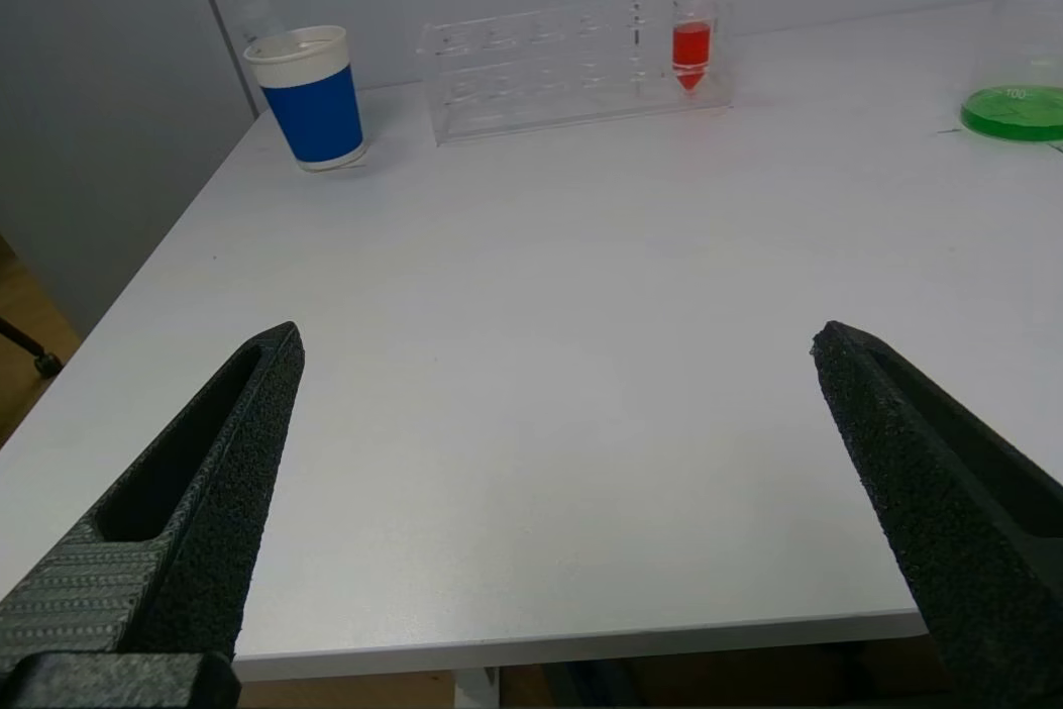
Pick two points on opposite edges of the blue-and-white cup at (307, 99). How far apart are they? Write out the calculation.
True size ≈ 6.4 cm
Edge pixels: (271, 106), (354, 91)
Size in the image = sqrt((354 - 271)^2 + (106 - 91)^2) = 84 px
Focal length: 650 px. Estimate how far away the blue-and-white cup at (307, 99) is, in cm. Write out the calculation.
Depth = focal length * true size / size in the image = 650 * 6.4 / 84 = 49.5 cm
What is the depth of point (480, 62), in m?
0.556
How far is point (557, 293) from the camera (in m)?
0.358
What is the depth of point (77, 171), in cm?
80.9
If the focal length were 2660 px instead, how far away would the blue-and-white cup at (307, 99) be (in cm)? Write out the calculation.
Depth = focal length * true size / size in the image = 2660 * 6.4 / 84 = 202.7 cm
